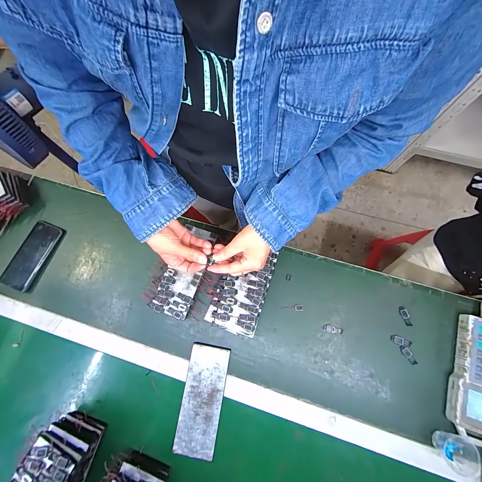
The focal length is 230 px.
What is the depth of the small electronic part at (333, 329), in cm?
49.8
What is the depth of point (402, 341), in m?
0.48
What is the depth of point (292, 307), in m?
0.51
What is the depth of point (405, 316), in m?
0.49
